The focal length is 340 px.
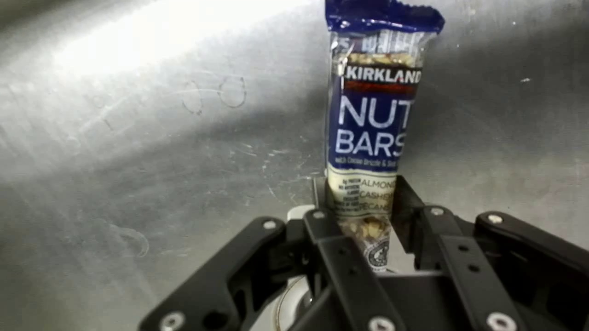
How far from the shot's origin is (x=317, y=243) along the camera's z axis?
0.338ft

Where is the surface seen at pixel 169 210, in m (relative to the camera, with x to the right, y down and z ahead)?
(-0.082, 0.032, 0.215)

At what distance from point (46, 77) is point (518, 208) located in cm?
27.8

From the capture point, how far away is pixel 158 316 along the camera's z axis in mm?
79

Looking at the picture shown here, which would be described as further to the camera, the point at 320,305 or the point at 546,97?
the point at 546,97

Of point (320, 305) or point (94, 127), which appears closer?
point (320, 305)

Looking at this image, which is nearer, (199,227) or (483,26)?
(483,26)

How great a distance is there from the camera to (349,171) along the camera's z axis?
14.1 centimetres

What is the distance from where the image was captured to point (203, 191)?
0.684 feet

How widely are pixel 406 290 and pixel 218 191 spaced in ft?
0.470

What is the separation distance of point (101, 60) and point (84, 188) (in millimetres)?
83

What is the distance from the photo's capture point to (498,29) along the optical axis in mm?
159

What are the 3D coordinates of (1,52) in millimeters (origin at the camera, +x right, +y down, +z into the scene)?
(-161, -60, 183)

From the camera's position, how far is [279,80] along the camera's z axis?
17.8 cm

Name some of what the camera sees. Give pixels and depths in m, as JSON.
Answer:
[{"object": "flat blue-wrapped bar", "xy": [375, 119], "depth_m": 0.130}]

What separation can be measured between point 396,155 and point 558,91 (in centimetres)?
9.9

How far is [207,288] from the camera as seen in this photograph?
0.291ft

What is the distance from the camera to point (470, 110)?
17.5cm
